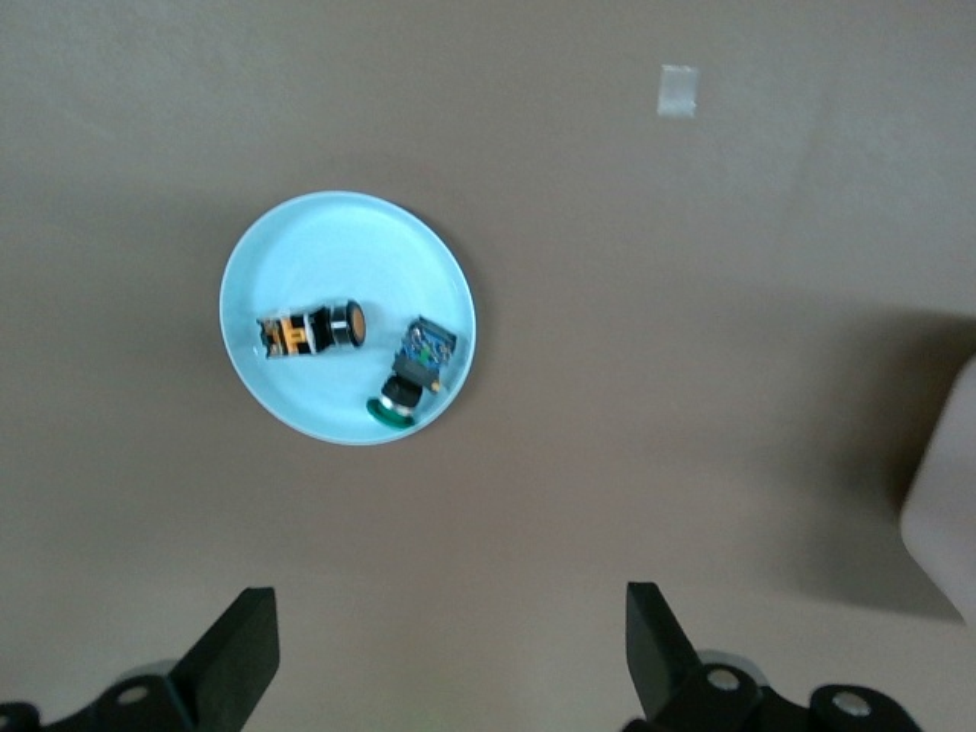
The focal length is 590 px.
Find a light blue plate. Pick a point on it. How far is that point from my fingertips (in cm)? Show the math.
Where the fingertips would meet: pixel (455, 596), depth ≈ 16.4 cm
Light blue plate: pixel (330, 247), depth ≈ 42.5 cm
Forward = object depth − fingertip depth = 42.5 − 16.4 = 26.1 cm
Right of the fingertips ≈ -10.7 cm
Down from the fingertips ≈ -15.2 cm
Distance = √(forward² + right² + down²) = √(26.1² + (-10.7)² + (-15.2)²) = 32.0 cm
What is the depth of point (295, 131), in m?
0.40
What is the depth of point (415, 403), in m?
0.43
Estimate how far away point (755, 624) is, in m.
0.51
